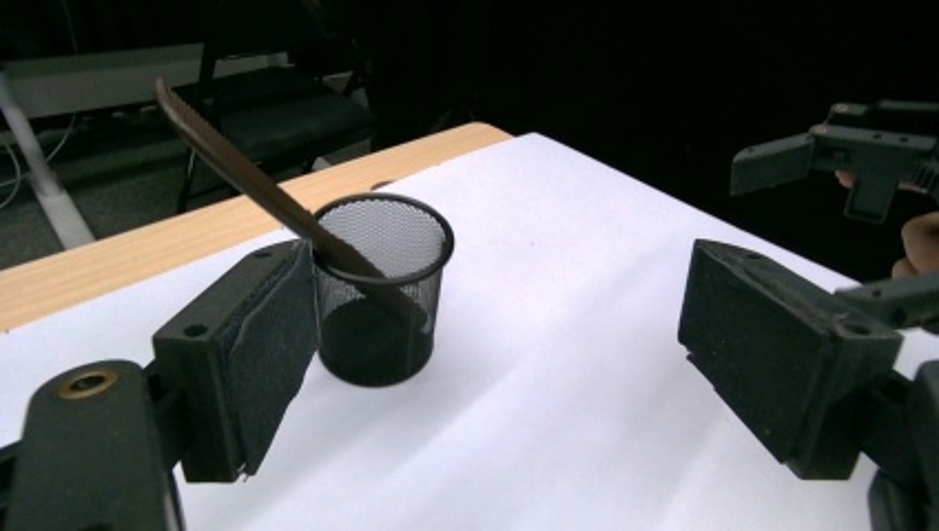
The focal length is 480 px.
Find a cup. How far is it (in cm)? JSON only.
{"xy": [377, 308], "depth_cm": 27.6}
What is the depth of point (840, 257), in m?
1.059
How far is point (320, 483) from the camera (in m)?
0.268
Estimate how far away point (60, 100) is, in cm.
129.7
